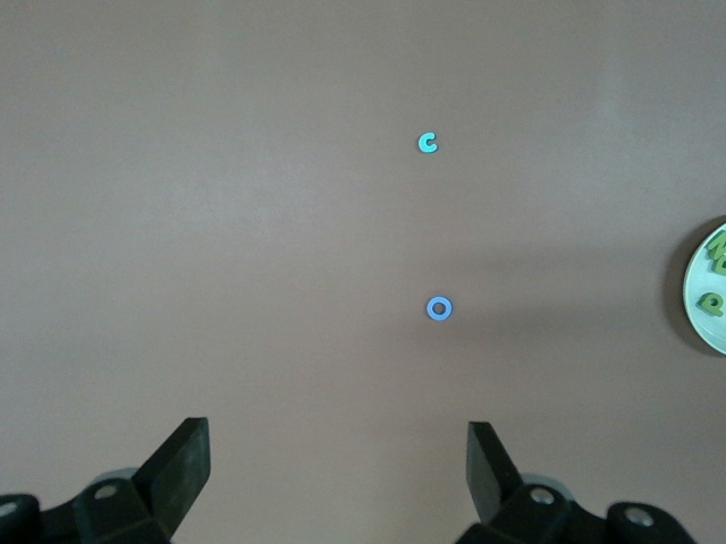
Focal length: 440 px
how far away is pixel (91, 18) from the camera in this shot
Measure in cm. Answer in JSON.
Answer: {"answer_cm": 57.2}
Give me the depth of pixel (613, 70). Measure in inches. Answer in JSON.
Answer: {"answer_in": 22.2}
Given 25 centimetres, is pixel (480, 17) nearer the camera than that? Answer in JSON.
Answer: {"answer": false}
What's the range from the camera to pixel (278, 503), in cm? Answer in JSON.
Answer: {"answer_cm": 65.0}
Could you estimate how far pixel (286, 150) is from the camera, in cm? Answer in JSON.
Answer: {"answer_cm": 58.6}
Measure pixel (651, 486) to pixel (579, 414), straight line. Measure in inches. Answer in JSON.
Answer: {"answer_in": 6.2}
